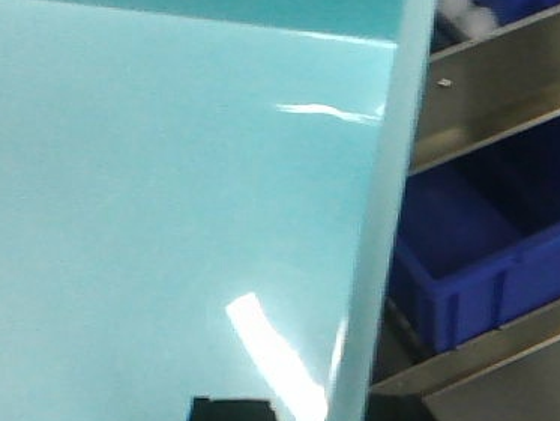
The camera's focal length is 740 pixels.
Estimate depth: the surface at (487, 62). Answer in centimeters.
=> Estimated at 53.8 cm.
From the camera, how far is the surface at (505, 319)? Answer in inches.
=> It's 42.0 in away.
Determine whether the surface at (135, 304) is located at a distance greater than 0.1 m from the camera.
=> yes
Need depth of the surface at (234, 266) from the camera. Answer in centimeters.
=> 20.1 cm, roughly.
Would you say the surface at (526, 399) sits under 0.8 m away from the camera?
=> no
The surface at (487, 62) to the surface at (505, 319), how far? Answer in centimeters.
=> Around 61.8 cm.
